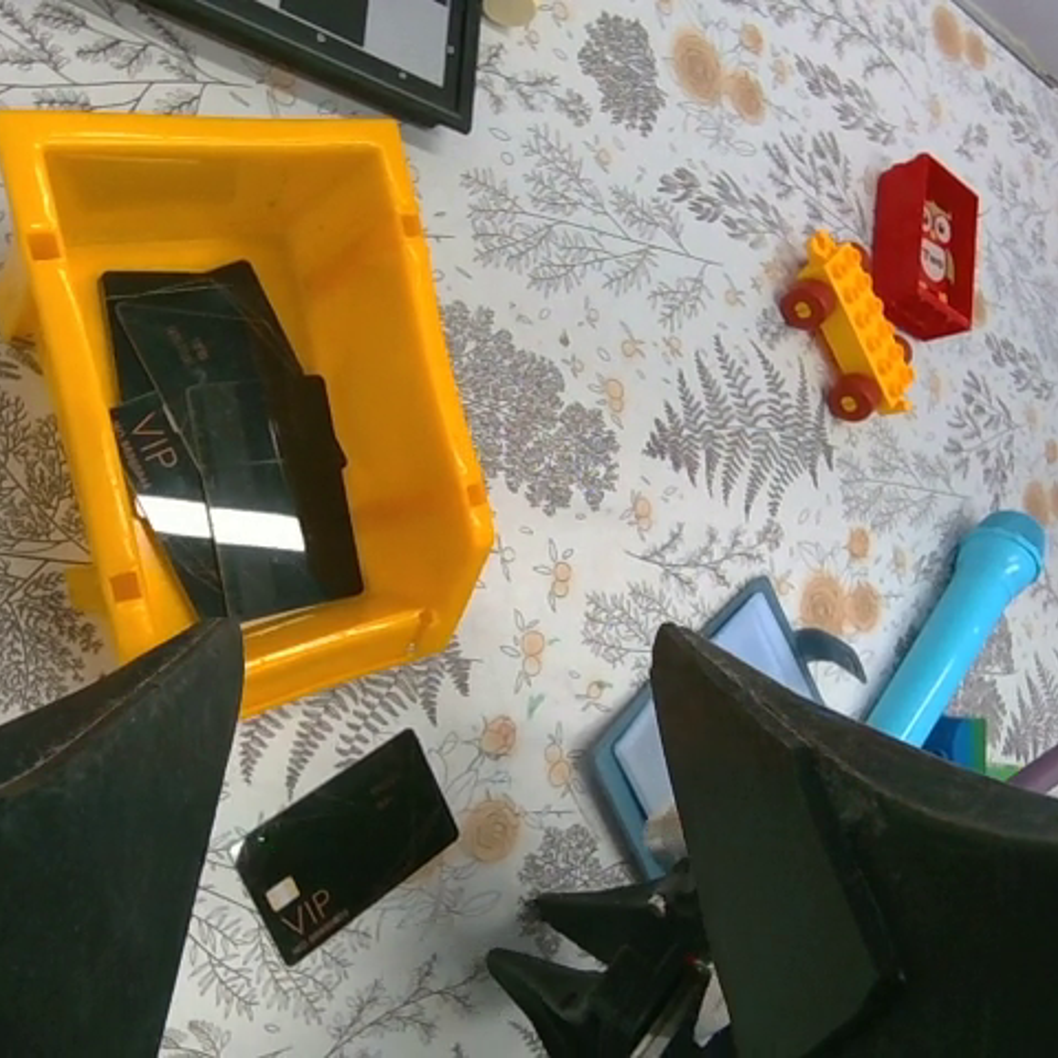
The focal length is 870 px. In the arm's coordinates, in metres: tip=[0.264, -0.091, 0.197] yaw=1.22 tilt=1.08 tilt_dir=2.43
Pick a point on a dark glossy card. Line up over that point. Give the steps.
Dark glossy card: at (159, 472)
Spot straight below the gripper: (159, 630)
Error right in the image ≈ -0.004 m
Error up in the image ≈ 0.054 m
Image right, in the arm's axes = (cos(yaw), sin(yaw)) = (cos(1.22), sin(1.22)) = (0.344, 0.939)
Image up, in the arm's axes = (-sin(yaw), cos(yaw)) = (-0.939, 0.344)
Move = error right × image right + error up × image up = -0.004 × (0.344, 0.939) + 0.054 × (-0.939, 0.344) = (-0.052, 0.015) m
New position = tip + move = (0.264, -0.091) + (-0.052, 0.015) = (0.212, -0.076) m
Length of the move = √((-0.052)² + 0.015²) = 0.054 m
Lined up before moving (within 0.02 m)? 0.054 ≥ 0.02, so no
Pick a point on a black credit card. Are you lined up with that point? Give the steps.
Black credit card: at (318, 865)
Spot straight below the gripper: (159, 630)
Error right in the image ≈ 0.063 m
Error up in the image ≈ -0.089 m
Image right, in the arm's axes = (cos(yaw), sin(yaw)) = (cos(1.22), sin(1.22)) = (0.344, 0.939)
Image up, in the arm's axes = (-sin(yaw), cos(yaw)) = (-0.939, 0.344)
Move = error right × image right + error up × image up = 0.063 × (0.344, 0.939) + (-0.089) × (-0.939, 0.344) = (0.105, 0.029) m
New position = tip + move = (0.264, -0.091) + (0.105, 0.029) = (0.369, -0.062) m
Length of the move = √(0.105² + 0.029²) = 0.109 m
Lined up (within 0.02 m)? 0.109 ≥ 0.02, so no
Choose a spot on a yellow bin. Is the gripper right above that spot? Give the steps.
Yellow bin: at (115, 192)
Spot straight below the gripper: (159, 630)
Error right in the image ≈ -0.031 m
Error up in the image ≈ 0.130 m
Image right, in the arm's axes = (cos(yaw), sin(yaw)) = (cos(1.22), sin(1.22)) = (0.344, 0.939)
Image up, in the arm's axes = (-sin(yaw), cos(yaw)) = (-0.939, 0.344)
Move = error right × image right + error up × image up = -0.031 × (0.344, 0.939) + 0.130 × (-0.939, 0.344) = (-0.133, 0.016) m
New position = tip + move = (0.264, -0.091) + (-0.133, 0.016) = (0.131, -0.075) m
Length of the move = √((-0.133)² + 0.016²) = 0.134 m
Lined up (within 0.02 m)? 0.134 ≥ 0.02, so no
